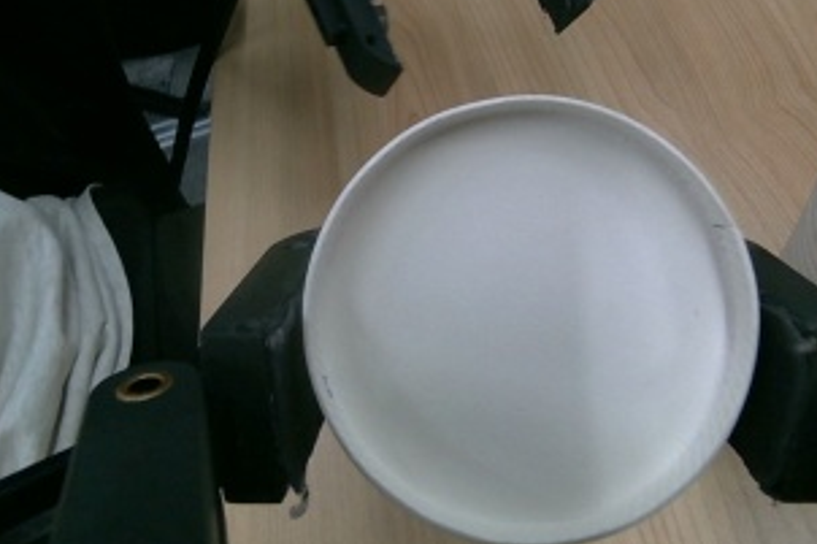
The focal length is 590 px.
the single paper cup, width
Roughly is fine. Reply in plain English. I'd say 6 centimeters.
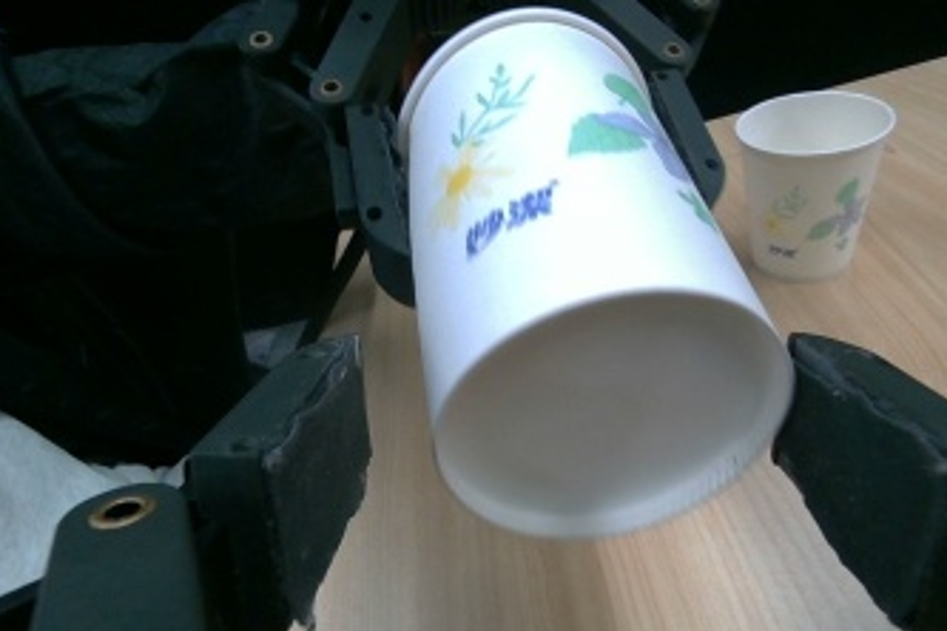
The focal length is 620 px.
the cup, width
Roughly is fine. Reply in plain English. I'd say 5 centimeters.
